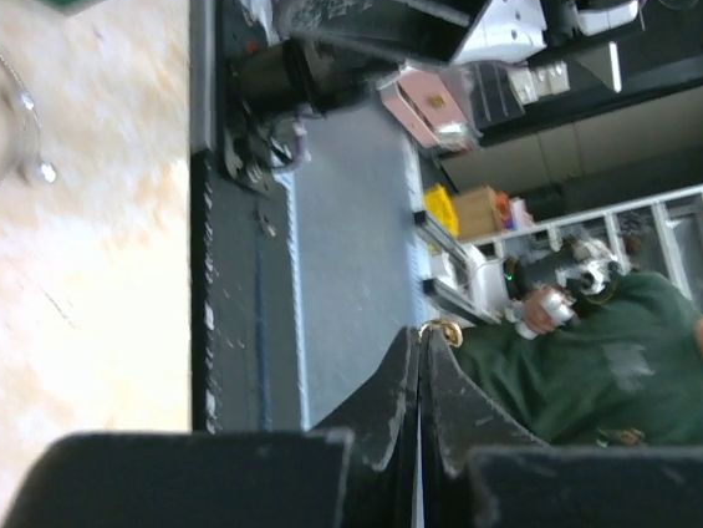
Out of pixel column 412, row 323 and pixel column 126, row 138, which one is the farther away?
Of the two, pixel column 412, row 323 and pixel column 126, row 138, the farther is pixel column 412, row 323.
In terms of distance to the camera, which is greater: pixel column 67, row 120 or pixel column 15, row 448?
Measured from the camera, the farther of pixel column 67, row 120 and pixel column 15, row 448 is pixel column 67, row 120.
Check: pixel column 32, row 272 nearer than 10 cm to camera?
no
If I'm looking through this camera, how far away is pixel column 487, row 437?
The camera sees pixel column 487, row 437 at a depth of 7.5 cm.
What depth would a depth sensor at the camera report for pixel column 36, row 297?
Pixel column 36, row 297 sits 30.4 cm from the camera.
